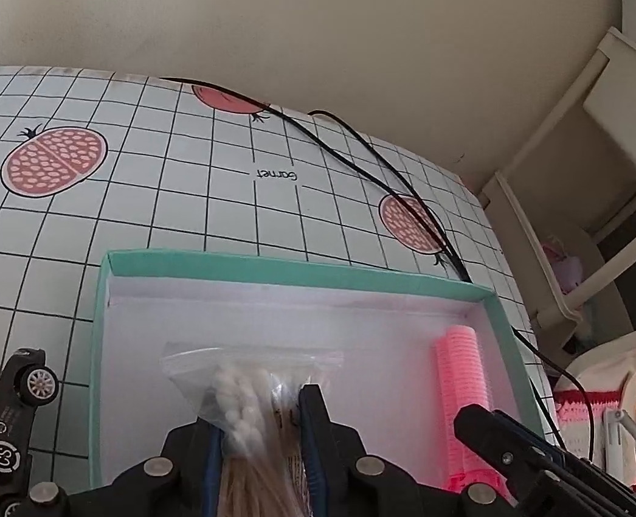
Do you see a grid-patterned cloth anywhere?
Yes.
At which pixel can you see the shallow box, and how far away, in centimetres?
x=290, y=268, 16.5 cm
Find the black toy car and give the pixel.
x=8, y=437
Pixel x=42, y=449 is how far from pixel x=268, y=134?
Roughly 25.2 cm.
